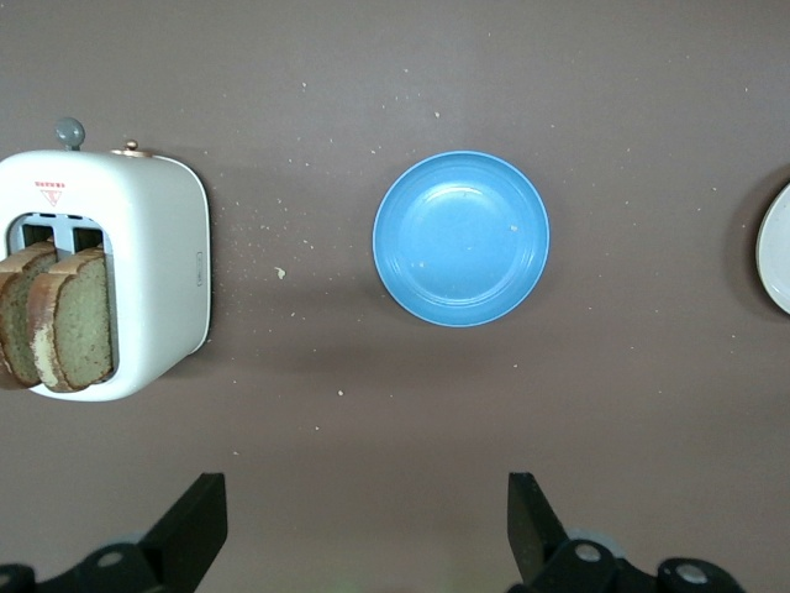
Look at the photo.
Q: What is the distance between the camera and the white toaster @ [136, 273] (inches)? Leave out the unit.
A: 16.1
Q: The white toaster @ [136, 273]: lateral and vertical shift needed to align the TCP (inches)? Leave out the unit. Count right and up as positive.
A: [-8.5, +2.5]
